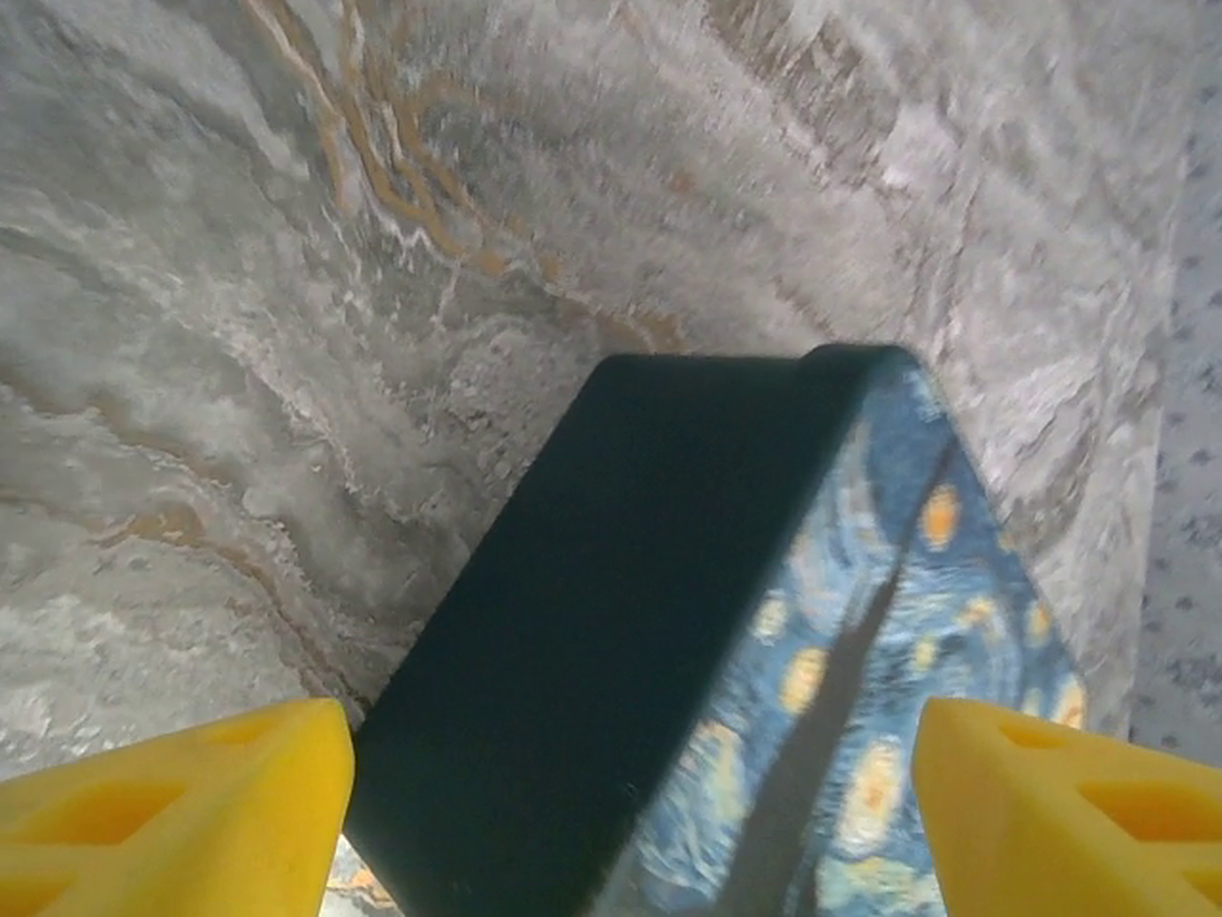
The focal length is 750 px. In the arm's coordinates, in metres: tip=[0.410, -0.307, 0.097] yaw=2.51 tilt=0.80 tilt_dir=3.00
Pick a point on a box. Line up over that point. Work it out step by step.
Box: pixel (648, 631)
Going straight down, the gripper lands at: (371, 605)
Error right in the image: about 0.021 m
Error up in the image: about 0.005 m (measured in the arm's xy plane; from this camera angle, the point appears below the landing spot)
Image right, in the arm's axes = (cos(yaw), sin(yaw)) = (cos(2.51), sin(2.51)) = (-0.807, 0.590)
Image up, in the arm's axes = (-sin(yaw), cos(yaw)) = (-0.590, -0.807)
Move = error right * image right + error up * image up = 0.021 * (-0.807, 0.590) + 0.005 * (-0.590, -0.807) = (-0.020, 0.008) m
Target = tip + move = (0.410, -0.307) + (-0.020, 0.008) = (0.390, -0.299) m
Distance to move = sqrt((-0.020)^2 + 0.008^2) = 0.022 m
Lined up before moving (within 0.02 m)? 0.022 >= 0.02, so no
